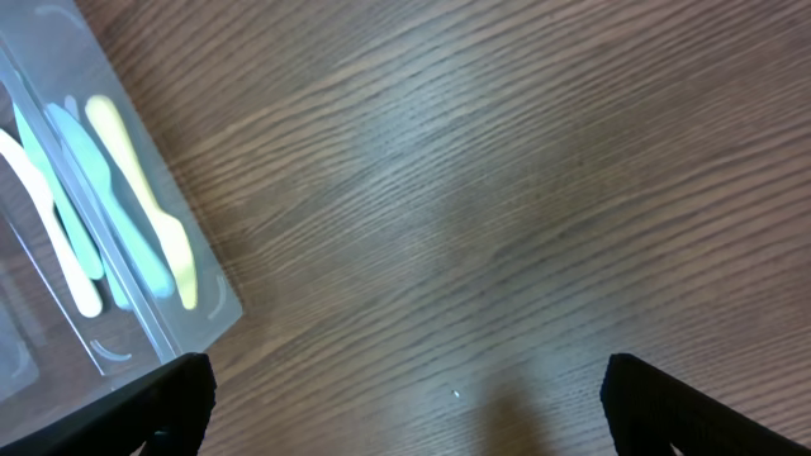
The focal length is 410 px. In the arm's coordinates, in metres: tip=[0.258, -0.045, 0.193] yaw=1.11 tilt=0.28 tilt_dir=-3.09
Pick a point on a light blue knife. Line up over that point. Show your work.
Light blue knife: at (150, 267)
Where the gripper would land: (442, 223)
Gap right in the picture ≈ -0.231 m
Gap up in the picture ≈ -0.043 m
Picture right, in the arm's axes = (cos(yaw), sin(yaw)) = (cos(1.11), sin(1.11)) = (0.445, 0.896)
Picture up, in the arm's axes = (-sin(yaw), cos(yaw)) = (-0.896, 0.445)
Move = gap right × picture right + gap up × picture up = -0.231 × (0.445, 0.896) + (-0.043) × (-0.896, 0.445) = (-0.064, -0.226) m
Target = tip + move = (0.258, -0.045) + (-0.064, -0.226) = (0.194, -0.271) m
Length of the move = √((-0.064)² + (-0.226)²) = 0.235 m
Lined up before moving (within 0.02 m)? 0.235 ≥ 0.02, so no
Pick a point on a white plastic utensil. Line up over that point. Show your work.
White plastic utensil: at (80, 285)
Where the gripper would land: (442, 223)
Gap right in the picture ≈ -0.302 m
Gap up in the picture ≈ -0.063 m
Picture right, in the arm's axes = (cos(yaw), sin(yaw)) = (cos(1.11), sin(1.11)) = (0.445, 0.896)
Picture up, in the arm's axes = (-sin(yaw), cos(yaw)) = (-0.896, 0.445)
Move = gap right × picture right + gap up × picture up = -0.302 × (0.445, 0.896) + (-0.063) × (-0.896, 0.445) = (-0.078, -0.299) m
Target = tip + move = (0.258, -0.045) + (-0.078, -0.299) = (0.180, -0.344) m
Length of the move = √((-0.078)² + (-0.299)²) = 0.309 m
Lined up before moving (within 0.02 m)? 0.309 ≥ 0.02, so no
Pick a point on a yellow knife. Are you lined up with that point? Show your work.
Yellow knife: at (99, 109)
Where the gripper would land: (442, 223)
Gap right in the picture ≈ -0.257 m
Gap up in the picture ≈ 0.080 m
Picture right, in the arm's axes = (cos(yaw), sin(yaw)) = (cos(1.11), sin(1.11)) = (0.445, 0.896)
Picture up, in the arm's axes = (-sin(yaw), cos(yaw)) = (-0.896, 0.445)
Move = gap right × picture right + gap up × picture up = -0.257 × (0.445, 0.896) + 0.080 × (-0.896, 0.445) = (-0.186, -0.195) m
Target = tip + move = (0.258, -0.045) + (-0.186, -0.195) = (0.072, -0.240) m
Length of the move = √((-0.186)² + (-0.195)²) = 0.269 m
Lined up (within 0.02 m)? 0.269 ≥ 0.02, so no
